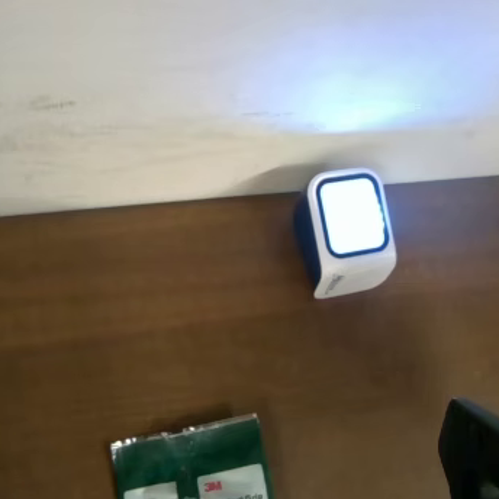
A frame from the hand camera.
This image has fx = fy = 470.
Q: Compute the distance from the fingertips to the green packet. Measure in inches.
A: around 15 in
